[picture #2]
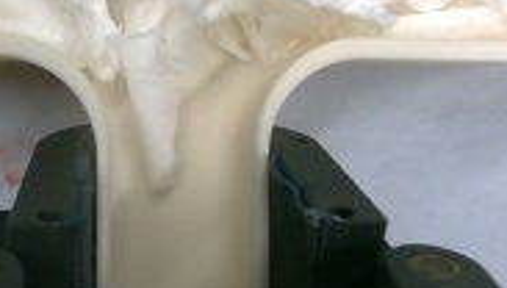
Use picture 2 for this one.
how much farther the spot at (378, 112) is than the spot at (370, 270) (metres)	0.047
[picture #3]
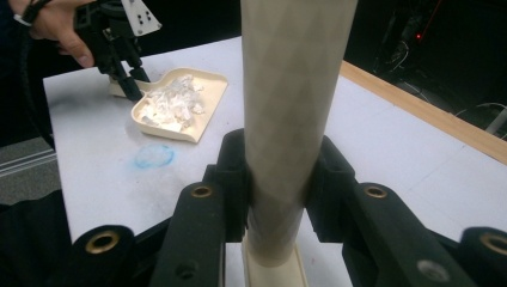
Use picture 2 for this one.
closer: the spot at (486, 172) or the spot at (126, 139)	spot at (126, 139)
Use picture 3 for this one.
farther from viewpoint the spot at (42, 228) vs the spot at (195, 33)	spot at (195, 33)
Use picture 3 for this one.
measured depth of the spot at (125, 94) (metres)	0.416
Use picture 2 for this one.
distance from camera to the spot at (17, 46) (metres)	0.080
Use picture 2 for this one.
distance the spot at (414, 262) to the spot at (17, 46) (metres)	0.058
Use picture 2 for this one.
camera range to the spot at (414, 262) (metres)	0.074
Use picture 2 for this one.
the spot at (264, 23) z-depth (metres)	0.096
